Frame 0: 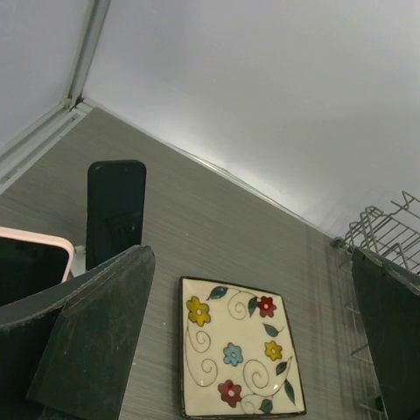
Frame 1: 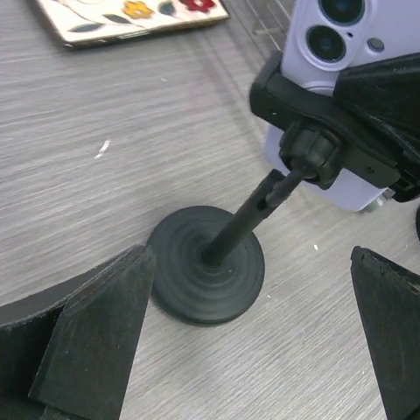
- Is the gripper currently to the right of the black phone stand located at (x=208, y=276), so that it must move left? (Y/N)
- Y
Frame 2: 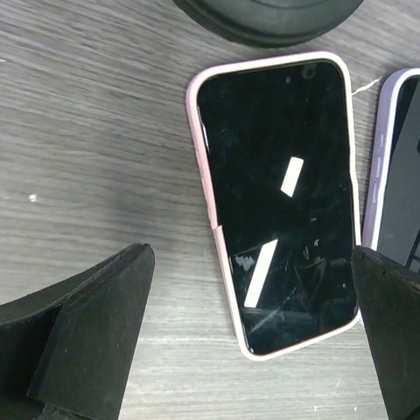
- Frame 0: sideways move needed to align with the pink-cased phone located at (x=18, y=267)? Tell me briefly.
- Maybe 19.8 cm to the left.
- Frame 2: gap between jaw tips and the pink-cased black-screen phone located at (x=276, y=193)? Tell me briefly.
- My estimate: 3.3 cm.
